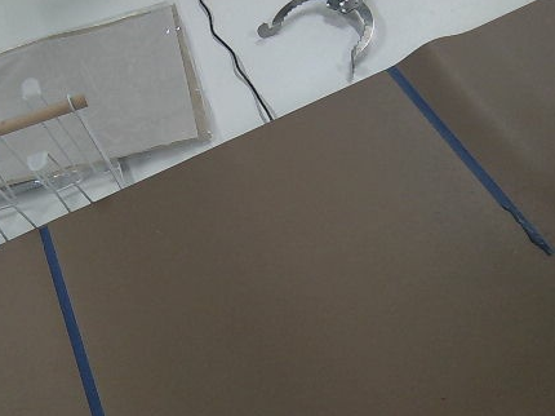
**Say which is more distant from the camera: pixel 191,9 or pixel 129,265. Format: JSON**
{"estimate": "pixel 191,9"}

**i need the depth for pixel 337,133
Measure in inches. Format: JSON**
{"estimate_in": 24}

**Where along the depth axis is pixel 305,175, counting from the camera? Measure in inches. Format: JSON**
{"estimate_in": 24}

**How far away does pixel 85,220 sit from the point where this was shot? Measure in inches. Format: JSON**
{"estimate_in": 24}

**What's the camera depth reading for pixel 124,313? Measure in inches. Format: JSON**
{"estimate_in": 21}

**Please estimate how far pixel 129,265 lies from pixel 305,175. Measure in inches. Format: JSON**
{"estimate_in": 8}

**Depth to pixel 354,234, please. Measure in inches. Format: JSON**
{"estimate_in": 22}

